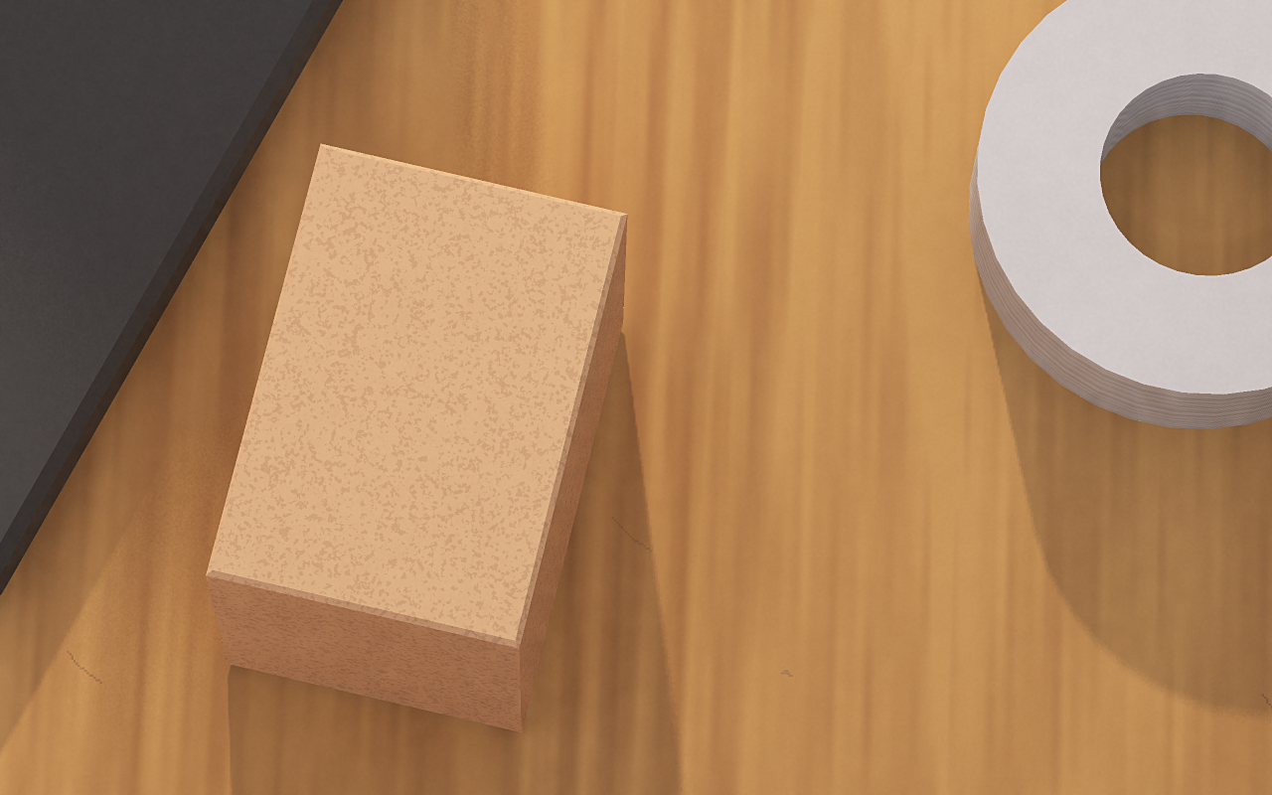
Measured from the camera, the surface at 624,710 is 849 mm away.
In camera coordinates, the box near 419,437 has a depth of 804 mm.
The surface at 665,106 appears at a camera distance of 876 mm.
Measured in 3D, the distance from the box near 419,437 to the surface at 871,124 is 109 mm.
